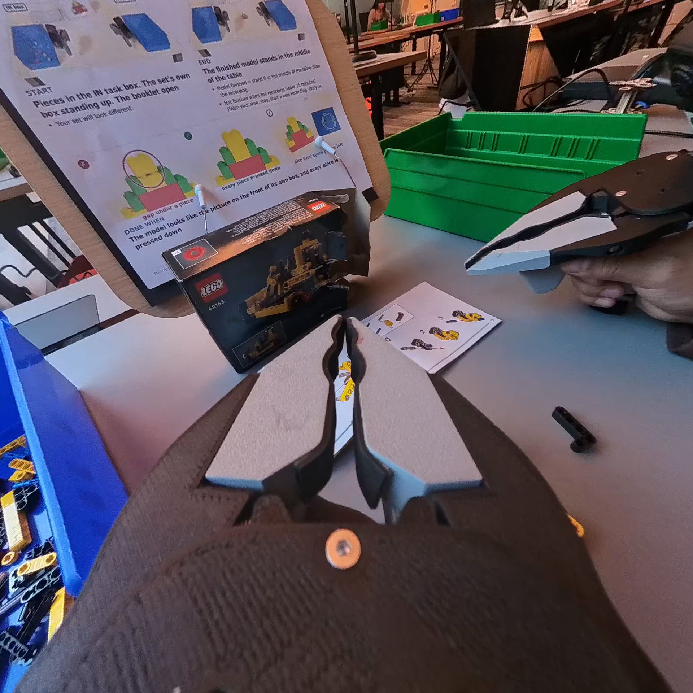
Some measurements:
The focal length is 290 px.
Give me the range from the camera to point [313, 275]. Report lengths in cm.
27.8 cm or so.
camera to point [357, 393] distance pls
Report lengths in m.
0.093 m, roughly.
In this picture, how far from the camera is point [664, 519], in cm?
About 17.4 cm.
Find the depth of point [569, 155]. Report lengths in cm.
Its depth is about 42.9 cm.
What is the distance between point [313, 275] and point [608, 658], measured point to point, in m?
About 0.271 m, straight-line.
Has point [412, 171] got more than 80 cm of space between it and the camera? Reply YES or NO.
NO
